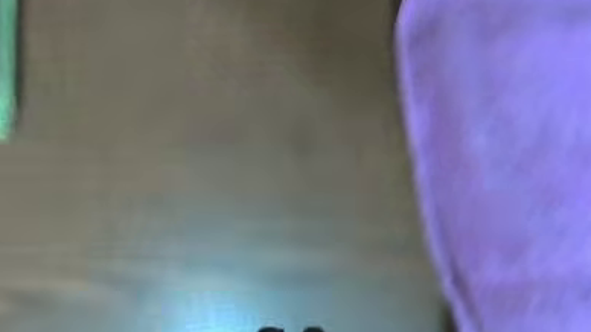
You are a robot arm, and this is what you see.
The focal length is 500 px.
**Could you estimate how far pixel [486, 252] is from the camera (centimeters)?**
Maybe 25cm.

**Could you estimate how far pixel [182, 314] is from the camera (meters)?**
The camera is 0.25m from pixel [182, 314].

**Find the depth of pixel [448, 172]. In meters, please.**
It's about 0.25m away.

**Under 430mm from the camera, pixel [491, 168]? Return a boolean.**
True

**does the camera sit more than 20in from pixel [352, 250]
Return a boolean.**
False

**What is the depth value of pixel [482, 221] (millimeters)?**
249mm from the camera.

